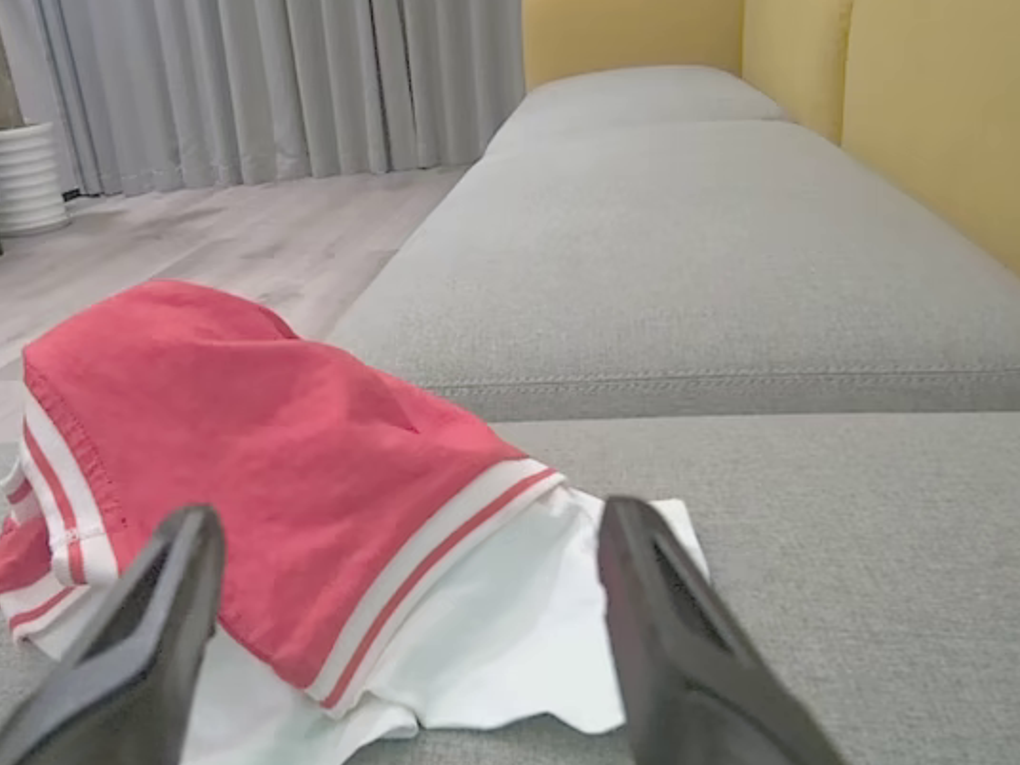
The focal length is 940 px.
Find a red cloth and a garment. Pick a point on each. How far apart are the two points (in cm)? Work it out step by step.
Red cloth: at (189, 406), depth ~ 28.3 cm
Garment: at (408, 602), depth ~ 28.5 cm
Gap in the image plane ~ 8.9 cm
Depth gap = 28.5 - 28.3 = 0.2 cm
Straight-line distance = sqrt(gap in the image plane**2 + depth gap**2) = sqrt(8.9**2 + 0.2**2) = 8.9 cm
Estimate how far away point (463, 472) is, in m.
0.298
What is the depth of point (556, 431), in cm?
46.4
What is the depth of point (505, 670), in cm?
28.1
